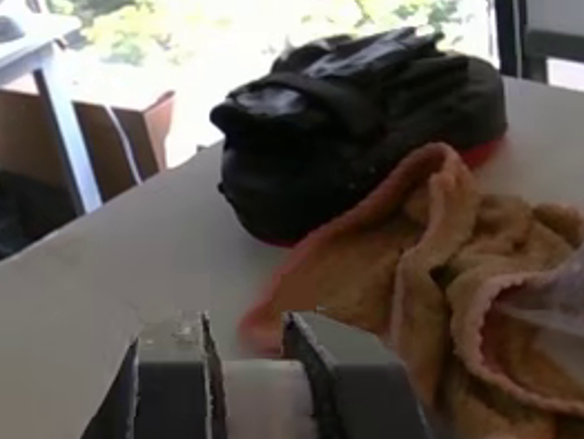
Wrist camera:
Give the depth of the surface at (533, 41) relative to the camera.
~107.9 cm
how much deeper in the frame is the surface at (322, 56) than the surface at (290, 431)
~63.0 cm
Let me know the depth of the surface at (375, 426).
~7.4 cm
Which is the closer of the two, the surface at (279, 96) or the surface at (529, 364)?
the surface at (529, 364)
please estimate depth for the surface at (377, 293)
~52.0 cm
